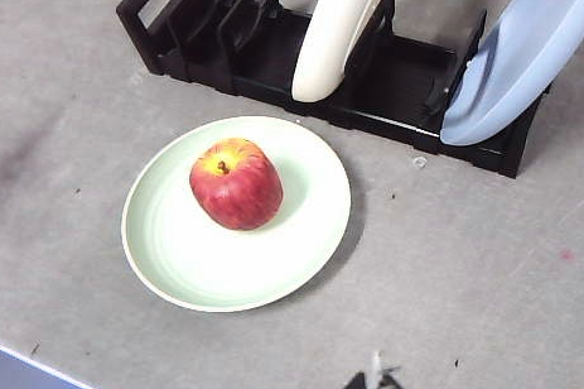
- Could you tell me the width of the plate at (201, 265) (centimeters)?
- Looks like 19.9 cm.
